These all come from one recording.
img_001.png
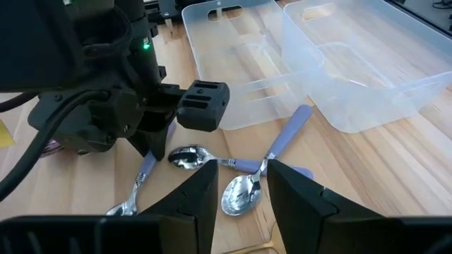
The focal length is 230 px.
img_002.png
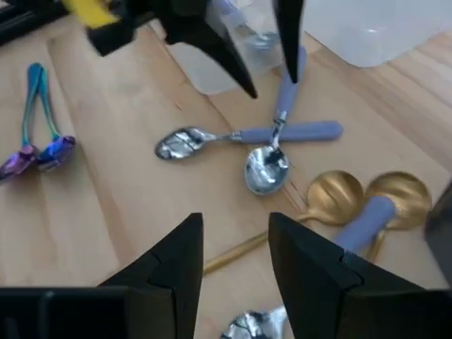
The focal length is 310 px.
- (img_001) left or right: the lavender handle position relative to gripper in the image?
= right
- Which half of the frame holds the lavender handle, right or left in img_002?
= right
